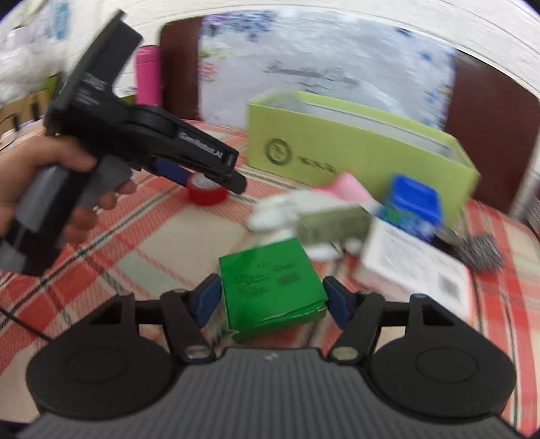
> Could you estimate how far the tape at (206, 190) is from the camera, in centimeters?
23.7 cm
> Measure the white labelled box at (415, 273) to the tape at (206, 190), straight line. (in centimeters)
19.8 cm
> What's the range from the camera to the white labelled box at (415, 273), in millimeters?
162 mm
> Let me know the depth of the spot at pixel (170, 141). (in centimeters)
13.7 cm
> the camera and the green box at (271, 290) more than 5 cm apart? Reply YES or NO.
YES
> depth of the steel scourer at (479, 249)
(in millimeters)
190 mm
